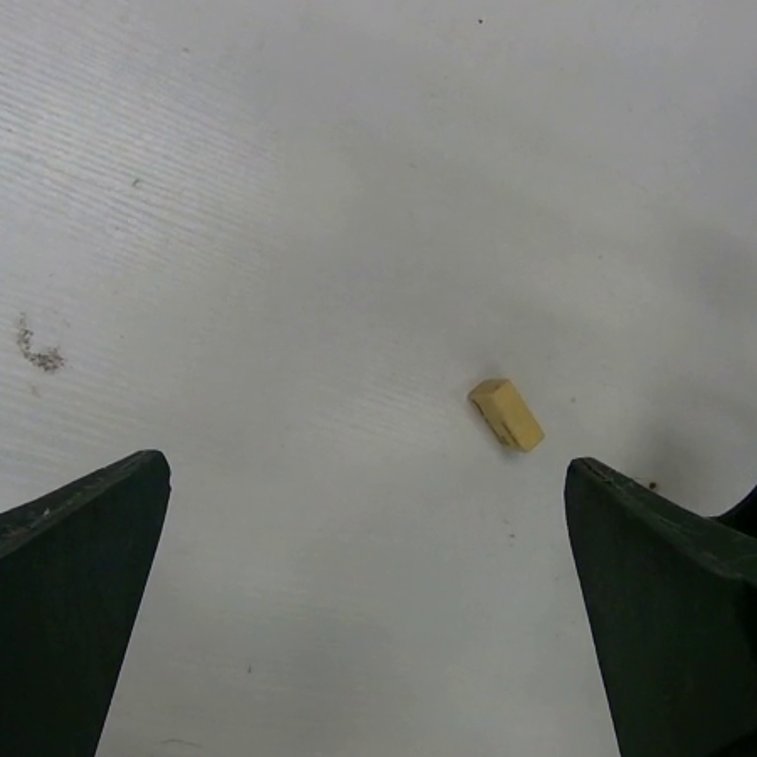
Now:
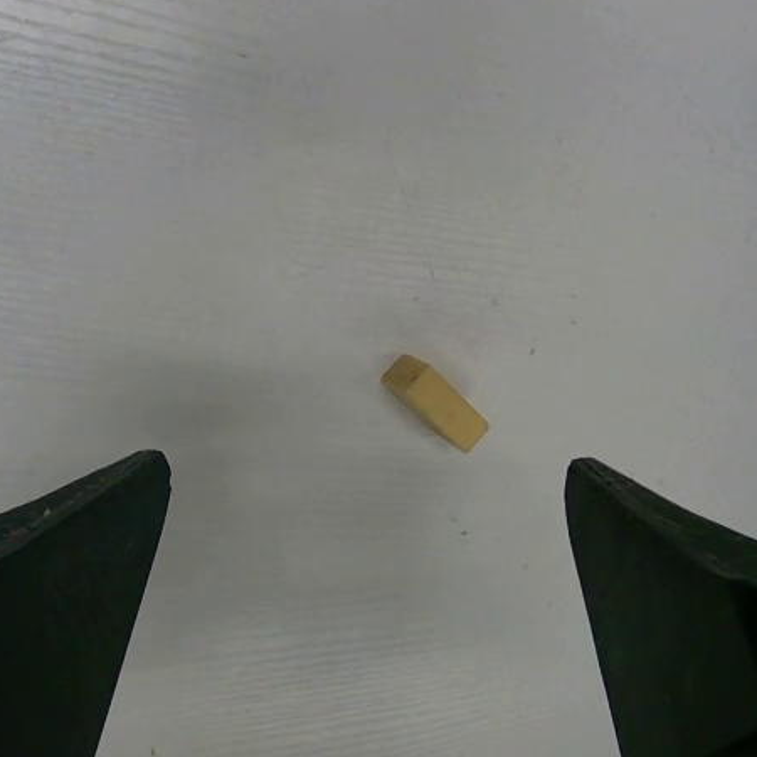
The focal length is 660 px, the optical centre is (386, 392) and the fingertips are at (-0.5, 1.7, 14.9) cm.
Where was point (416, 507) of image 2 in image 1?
[480, 499]
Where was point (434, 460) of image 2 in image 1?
[497, 465]
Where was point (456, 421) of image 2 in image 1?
[521, 427]
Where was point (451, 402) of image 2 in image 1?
[519, 411]
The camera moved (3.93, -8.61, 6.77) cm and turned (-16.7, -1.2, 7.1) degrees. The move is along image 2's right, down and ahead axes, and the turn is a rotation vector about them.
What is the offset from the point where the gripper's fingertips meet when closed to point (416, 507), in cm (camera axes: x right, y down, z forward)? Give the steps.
Match in image 1: (480, 499)
Lens distortion: small
With the camera's turn undone = (480, 499) rotated by (16.7, 1.2, -7.1) degrees = (495, 292)
Shift in y = 292 - 507 = -215 px
Pixels from centre = 292 - 392 = -100 px
Depth = (focal length * move down - pixels from centre * move ahead) / shift = (660 * (-8.61) - (-100) * 6.77) / (-215) = (-5682.6 - (-677)) / (-215) = -5005.6 / (-215) = 23.3 cm
Right of the camera = (x - centre x) * depth / focal length = (416 - 386) * 23.3 / 660 = 1.1 cm
Down from the camera = (y - centre y) * depth / focal length = (507 - 392) * 23.3 / 660 = 4.1 cm
From the fingertips = (right, down, depth) - fingertips = (1.1, 4.1, 23.3) - (-0.5, 1.7, 14.9) = (1.6, 2.4, 8.4) cm
Between the fingers? no
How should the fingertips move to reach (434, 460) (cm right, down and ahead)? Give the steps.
Match in image 1: (497, 465)
Lens distortion: small
With the camera's turn undone = (497, 465) rotated by (16.7, 1.2, -7.1) degrees = (509, 256)
Shift in y = 256 - 460 = -204 px
Pixels from centre = 256 - 392 = -136 px
Depth = (focal length * move down - pixels from centre * move ahead) / shift = (660 * (-8.61) - (-136) * 6.77) / (-204) = (-5682.6 - (-920.72)) / (-204) = -4761.88 / (-204) = 23.3 cm
Right of the camera = (x - centre x) * depth / focal length = (434 - 386) * 23.3 / 660 = 1.7 cm
Down from the camera = (y - centre y) * depth / focal length = (460 - 392) * 23.3 / 660 = 2.4 cm
From the fingertips = (right, down, depth) - fingertips = (1.7, 2.4, 23.3) - (-0.5, 1.7, 14.9) = (2.2, 0.7, 8.4) cm
Between the fingers? no
